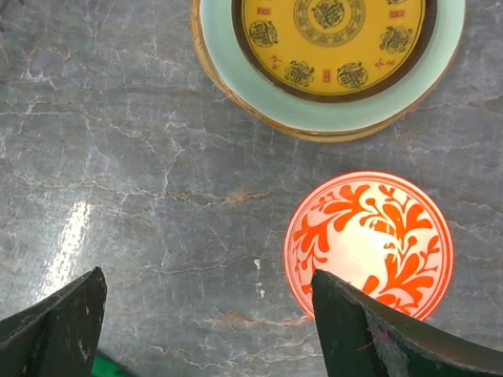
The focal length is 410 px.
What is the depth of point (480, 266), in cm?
33.0
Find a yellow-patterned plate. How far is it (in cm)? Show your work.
Location: (335, 36)
Edge pixels: (236, 37), (430, 37)
Size in the image = 430 - 236 = 194 px
Actual size: about 14.4 cm
Depth = focal length * actual size / size in the image = 410 * 14.4 / 194 = 30.4 cm
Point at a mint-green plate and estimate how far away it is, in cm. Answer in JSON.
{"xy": [302, 119], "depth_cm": 30.8}
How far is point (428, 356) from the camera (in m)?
0.07
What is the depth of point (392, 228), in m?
0.31
